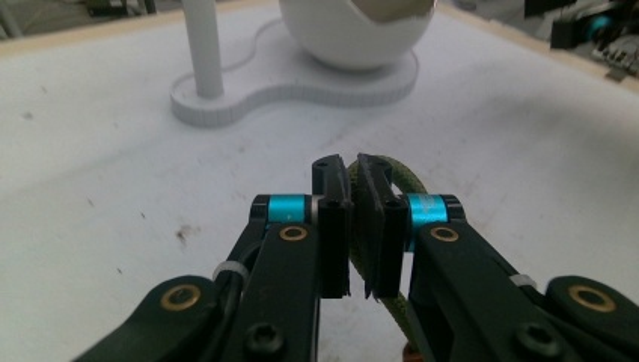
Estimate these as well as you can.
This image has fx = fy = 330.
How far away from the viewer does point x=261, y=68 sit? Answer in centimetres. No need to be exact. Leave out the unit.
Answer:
29
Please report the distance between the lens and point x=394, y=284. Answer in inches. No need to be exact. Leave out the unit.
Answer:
3
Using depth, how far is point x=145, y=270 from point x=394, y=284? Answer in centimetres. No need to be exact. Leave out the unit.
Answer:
13
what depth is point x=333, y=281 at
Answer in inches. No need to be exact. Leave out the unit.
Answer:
3
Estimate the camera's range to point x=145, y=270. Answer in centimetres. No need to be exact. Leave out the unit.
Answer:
16
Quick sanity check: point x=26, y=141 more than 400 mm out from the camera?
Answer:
no
